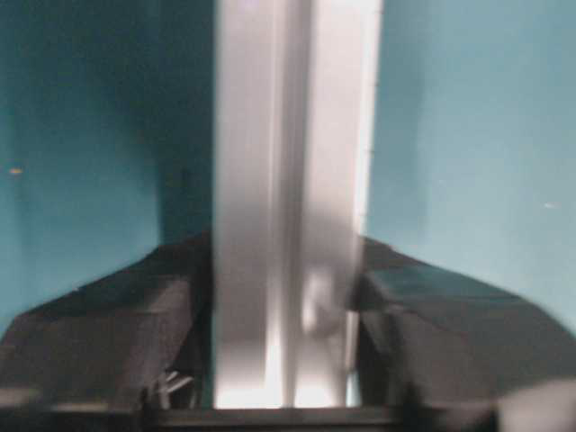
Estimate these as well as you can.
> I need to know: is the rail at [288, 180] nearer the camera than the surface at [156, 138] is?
yes
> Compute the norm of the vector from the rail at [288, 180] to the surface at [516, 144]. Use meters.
Roughly 0.080 m.
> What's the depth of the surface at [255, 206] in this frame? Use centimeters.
About 11.5 cm from the camera.
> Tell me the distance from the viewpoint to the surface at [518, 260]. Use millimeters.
171 mm, roughly.
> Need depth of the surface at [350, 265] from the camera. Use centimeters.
That's 11.6 cm.
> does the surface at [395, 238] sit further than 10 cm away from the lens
yes
